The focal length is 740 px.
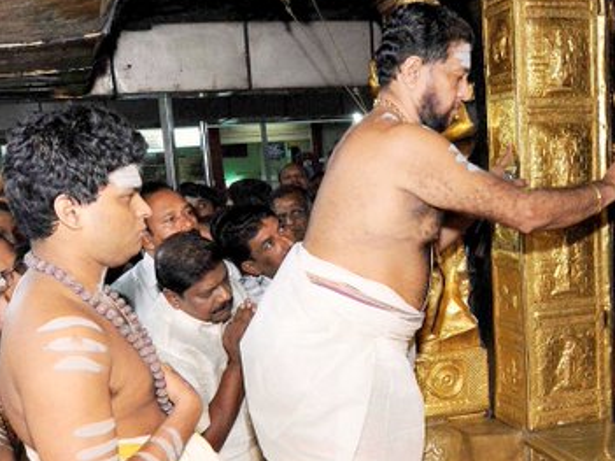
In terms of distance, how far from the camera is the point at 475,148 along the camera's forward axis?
14.0ft

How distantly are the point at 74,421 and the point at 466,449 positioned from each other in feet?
8.53

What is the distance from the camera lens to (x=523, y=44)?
11.4 feet

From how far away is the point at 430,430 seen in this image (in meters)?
3.89

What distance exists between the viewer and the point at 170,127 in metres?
8.51

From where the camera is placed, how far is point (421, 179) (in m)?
2.40

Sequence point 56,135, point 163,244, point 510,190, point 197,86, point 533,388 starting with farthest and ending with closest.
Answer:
point 197,86 → point 533,388 → point 163,244 → point 510,190 → point 56,135

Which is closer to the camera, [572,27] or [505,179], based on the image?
[505,179]

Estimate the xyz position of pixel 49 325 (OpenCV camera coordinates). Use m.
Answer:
(-0.57, 0.21, 1.71)

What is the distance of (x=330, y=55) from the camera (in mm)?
7824

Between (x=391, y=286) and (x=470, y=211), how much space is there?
14.9 inches

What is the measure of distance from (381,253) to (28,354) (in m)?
1.20

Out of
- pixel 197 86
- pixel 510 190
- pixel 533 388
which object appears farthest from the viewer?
pixel 197 86

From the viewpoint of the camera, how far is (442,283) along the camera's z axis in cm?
406

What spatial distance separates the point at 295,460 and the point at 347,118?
1013 cm

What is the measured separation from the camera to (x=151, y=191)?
4.01 m

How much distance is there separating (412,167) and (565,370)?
1.86 meters

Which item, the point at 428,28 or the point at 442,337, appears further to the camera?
the point at 442,337

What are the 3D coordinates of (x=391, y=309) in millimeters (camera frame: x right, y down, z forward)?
(291, 272, 2524)

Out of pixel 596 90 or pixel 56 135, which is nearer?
pixel 56 135

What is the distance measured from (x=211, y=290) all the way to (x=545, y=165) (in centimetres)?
173

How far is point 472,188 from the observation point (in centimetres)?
238

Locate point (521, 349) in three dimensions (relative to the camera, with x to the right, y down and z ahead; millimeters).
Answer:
(1105, 617, 3723)
